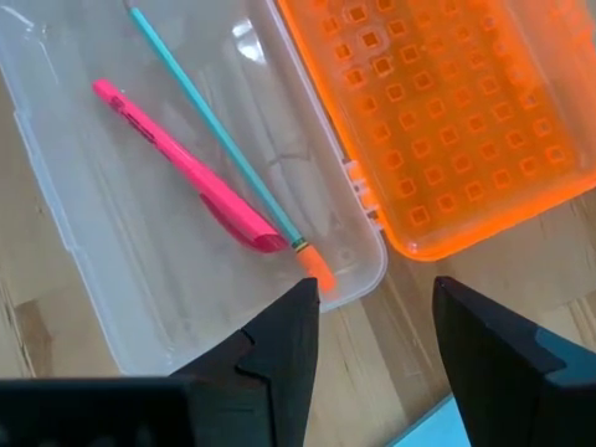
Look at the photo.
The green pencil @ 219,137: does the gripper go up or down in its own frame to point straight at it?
up
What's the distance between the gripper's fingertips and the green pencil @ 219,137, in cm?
15.3
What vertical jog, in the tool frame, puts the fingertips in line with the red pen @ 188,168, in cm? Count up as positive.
+0.8
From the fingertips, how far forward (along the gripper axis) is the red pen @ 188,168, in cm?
11.7
